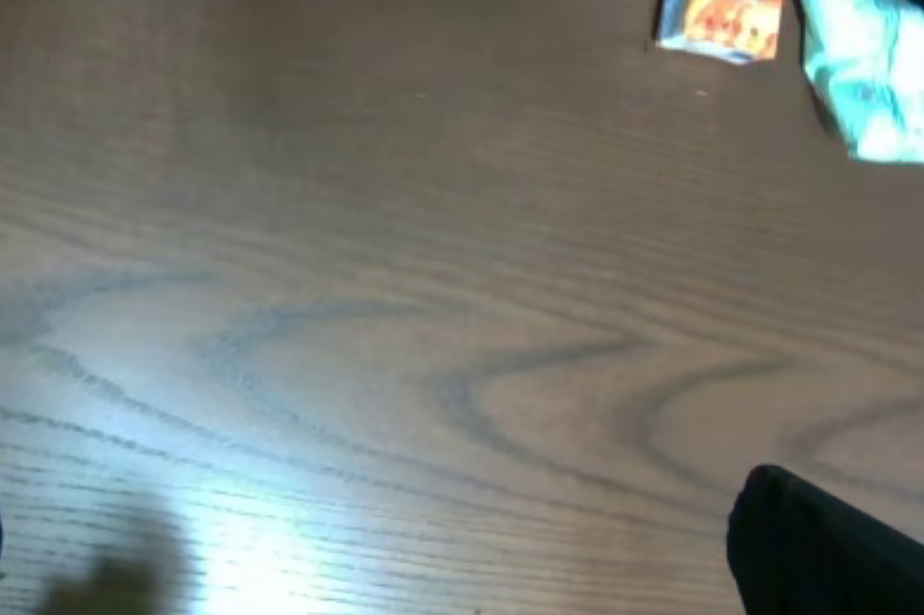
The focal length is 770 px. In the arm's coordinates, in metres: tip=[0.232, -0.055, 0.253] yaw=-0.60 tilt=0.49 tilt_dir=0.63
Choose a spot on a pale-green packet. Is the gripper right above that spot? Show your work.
Pale-green packet: pixel (880, 43)
Going straight down, the gripper lands at: (255, 306)
Gap right in the image ≈ 0.293 m
Gap up in the image ≈ 0.129 m
Image right, in the arm's axes = (cos(yaw), sin(yaw)) = (cos(-0.60), sin(-0.60)) = (0.825, -0.565)
Image up, in the arm's axes = (-sin(yaw), cos(yaw)) = (0.565, 0.825)
Move = gap right × image right + gap up × image up = 0.293 × (0.825, -0.565) + 0.129 × (0.565, 0.825) = (0.315, -0.059) m
Goal = tip + move = (0.232, -0.055) + (0.315, -0.059) = (0.547, -0.114) m
Length of the move = √(0.315² + (-0.059)²) = 0.320 m
Lined up (within 0.02 m)? 0.320 ≥ 0.02, so no
